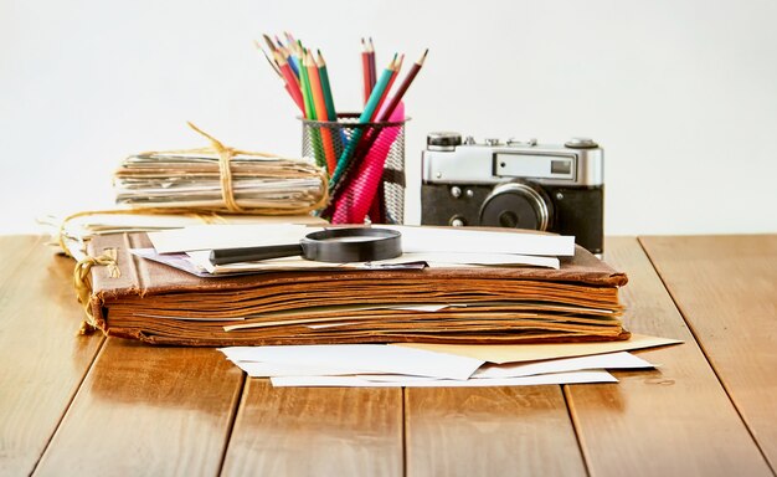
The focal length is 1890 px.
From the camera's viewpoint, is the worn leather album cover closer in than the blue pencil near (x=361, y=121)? yes
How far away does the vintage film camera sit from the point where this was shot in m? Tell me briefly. Approximately 1.41 m.
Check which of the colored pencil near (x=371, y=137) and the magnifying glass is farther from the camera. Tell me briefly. I'd go with the colored pencil.
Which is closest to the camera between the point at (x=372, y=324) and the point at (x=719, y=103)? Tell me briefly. Should be the point at (x=372, y=324).
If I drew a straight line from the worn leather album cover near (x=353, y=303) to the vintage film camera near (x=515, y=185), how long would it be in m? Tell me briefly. They're about 0.27 m apart.
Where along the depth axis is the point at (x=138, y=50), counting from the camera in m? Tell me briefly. Somewhere near 1.75 m.
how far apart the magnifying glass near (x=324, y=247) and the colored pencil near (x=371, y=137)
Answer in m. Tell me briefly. Looks like 0.26 m.
